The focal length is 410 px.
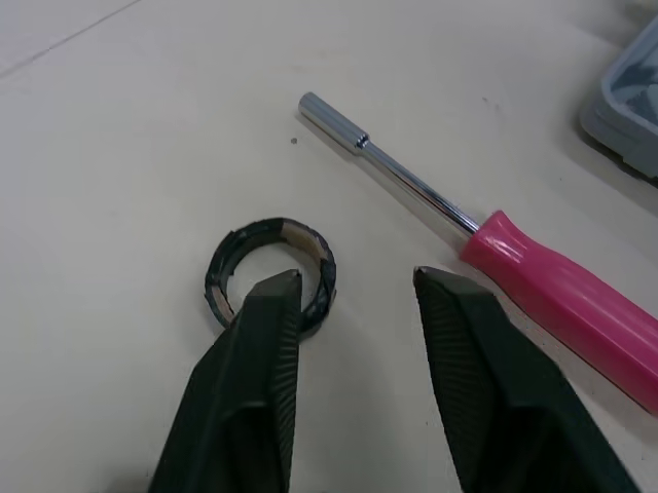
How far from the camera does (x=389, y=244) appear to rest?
152 millimetres

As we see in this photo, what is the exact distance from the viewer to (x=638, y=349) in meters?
0.117

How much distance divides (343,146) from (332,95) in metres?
0.035

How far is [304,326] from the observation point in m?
0.123

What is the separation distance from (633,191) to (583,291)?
6.7 cm

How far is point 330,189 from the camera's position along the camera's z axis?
164mm

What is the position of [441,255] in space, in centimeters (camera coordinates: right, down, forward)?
(4.3, 0.2, 15.0)

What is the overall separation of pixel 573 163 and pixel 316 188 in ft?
0.356

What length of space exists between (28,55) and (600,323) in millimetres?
285

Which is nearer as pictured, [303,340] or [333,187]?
[303,340]

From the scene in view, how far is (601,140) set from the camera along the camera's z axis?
6.21 inches

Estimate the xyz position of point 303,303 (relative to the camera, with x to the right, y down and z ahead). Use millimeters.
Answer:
(-8, 18, 137)

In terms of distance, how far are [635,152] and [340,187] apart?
11.4 cm

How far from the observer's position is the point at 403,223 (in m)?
0.156

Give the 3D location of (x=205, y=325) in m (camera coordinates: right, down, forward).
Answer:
(-0.041, 0.025, 0.137)

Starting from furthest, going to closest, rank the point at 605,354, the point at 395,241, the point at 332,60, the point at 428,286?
1. the point at 332,60
2. the point at 395,241
3. the point at 605,354
4. the point at 428,286

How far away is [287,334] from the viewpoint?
7.4 centimetres

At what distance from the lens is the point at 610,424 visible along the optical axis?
12.1 centimetres

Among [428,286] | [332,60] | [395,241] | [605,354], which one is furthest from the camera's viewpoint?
[332,60]

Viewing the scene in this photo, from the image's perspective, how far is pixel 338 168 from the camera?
16.8 centimetres

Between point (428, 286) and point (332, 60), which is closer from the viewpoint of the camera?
point (428, 286)

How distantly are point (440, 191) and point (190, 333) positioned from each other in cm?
10.9

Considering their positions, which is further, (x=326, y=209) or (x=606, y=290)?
(x=326, y=209)
